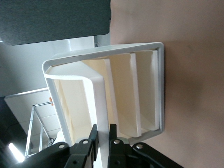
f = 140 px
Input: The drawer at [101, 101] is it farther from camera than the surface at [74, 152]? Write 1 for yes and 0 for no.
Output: 1
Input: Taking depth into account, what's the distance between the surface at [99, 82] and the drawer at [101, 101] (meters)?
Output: 0.019
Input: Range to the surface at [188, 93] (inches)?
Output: 12.1
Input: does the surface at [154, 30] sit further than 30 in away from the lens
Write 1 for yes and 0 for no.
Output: 0
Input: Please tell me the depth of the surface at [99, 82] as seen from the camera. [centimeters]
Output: 13.5
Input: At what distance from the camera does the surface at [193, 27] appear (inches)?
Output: 10.3
